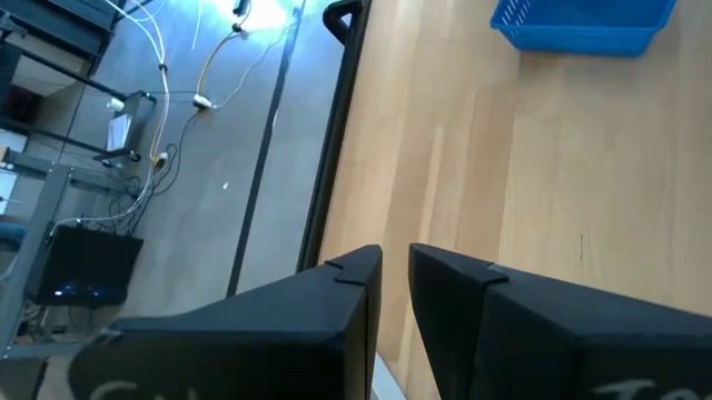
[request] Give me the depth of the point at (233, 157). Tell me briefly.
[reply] Estimated at 250 centimetres.
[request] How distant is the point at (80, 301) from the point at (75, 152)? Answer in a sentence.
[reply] It comes to 192 centimetres.
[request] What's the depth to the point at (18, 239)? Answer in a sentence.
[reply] Its depth is about 274 centimetres.
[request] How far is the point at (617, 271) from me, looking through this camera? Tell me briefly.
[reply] Depth: 32 centimetres.
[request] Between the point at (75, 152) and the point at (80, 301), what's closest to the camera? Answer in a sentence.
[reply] The point at (80, 301) is nearer.
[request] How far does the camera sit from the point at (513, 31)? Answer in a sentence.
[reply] It's 39 centimetres away.
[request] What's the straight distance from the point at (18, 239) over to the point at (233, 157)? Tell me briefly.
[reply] approx 186 centimetres
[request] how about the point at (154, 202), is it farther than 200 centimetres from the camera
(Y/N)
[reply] Y
